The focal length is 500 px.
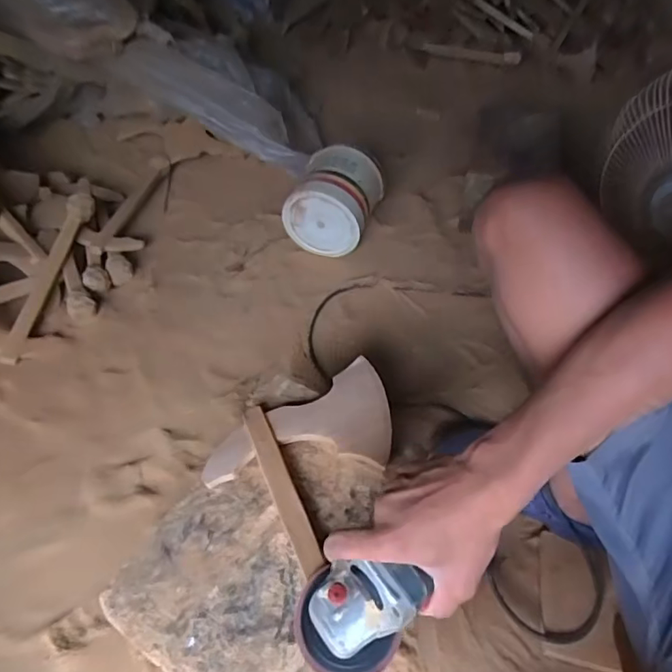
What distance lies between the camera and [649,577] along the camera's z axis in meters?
0.41

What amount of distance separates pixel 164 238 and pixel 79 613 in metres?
0.78

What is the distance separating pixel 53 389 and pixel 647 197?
97.3 cm

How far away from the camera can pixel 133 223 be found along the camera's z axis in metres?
1.17

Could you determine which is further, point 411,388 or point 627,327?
point 411,388

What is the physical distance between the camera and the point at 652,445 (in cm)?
40.1

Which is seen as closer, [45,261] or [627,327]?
[627,327]

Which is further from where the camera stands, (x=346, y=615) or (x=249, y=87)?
(x=249, y=87)

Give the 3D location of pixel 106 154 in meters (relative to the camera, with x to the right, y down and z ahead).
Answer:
(-0.630, -0.501, 1.368)

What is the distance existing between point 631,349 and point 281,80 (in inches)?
51.63

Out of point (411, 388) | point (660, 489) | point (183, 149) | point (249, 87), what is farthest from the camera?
point (183, 149)

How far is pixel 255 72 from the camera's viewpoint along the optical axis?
1.24 metres

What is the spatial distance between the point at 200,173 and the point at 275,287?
0.47m

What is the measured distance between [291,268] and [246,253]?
0.11 metres

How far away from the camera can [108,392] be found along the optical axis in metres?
0.87

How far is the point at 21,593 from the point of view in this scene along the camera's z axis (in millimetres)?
683

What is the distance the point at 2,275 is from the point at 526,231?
958 millimetres

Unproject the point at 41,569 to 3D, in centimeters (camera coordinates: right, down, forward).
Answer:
(-39.4, 31.2, 69.7)

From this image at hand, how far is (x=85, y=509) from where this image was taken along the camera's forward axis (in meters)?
0.73

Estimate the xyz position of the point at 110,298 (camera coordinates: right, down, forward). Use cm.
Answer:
(-45.3, -7.7, 101.6)

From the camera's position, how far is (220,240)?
3.838 feet

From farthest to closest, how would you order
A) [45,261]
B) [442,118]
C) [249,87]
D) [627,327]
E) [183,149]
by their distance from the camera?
[442,118] → [183,149] → [249,87] → [45,261] → [627,327]

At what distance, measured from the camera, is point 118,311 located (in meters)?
1.00
